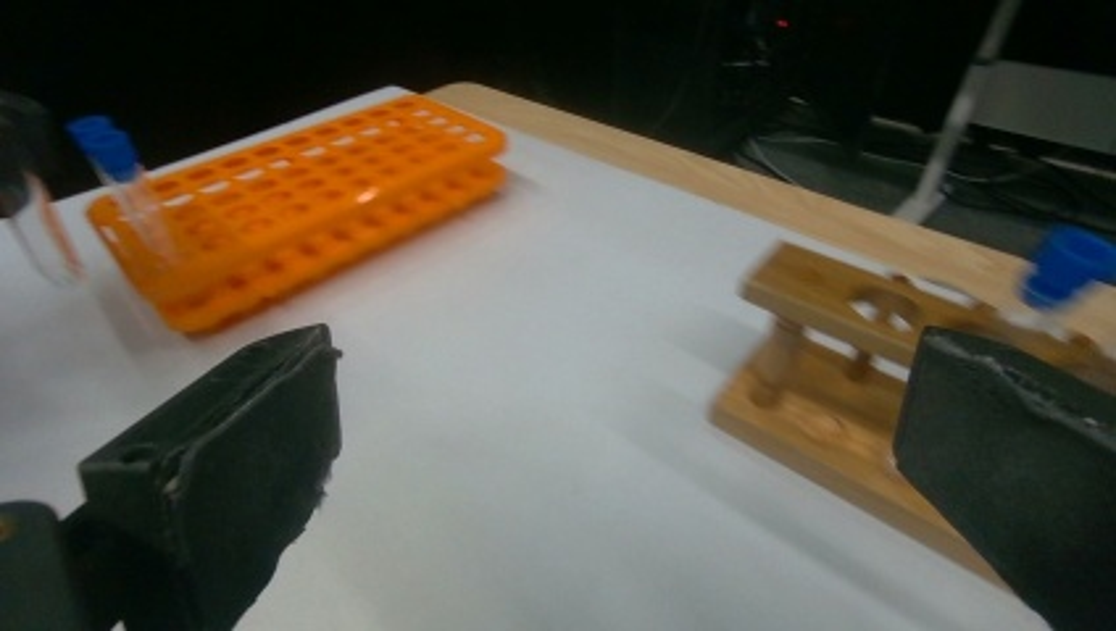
Getting the blue cap near <1075, 258> to the orange rack near <280, 211> means moving it which way on screen, right or left?
Answer:
left
to bring the blue cap near <1075, 258> to the orange rack near <280, 211>, closer to camera or farther from camera?
Answer:
farther
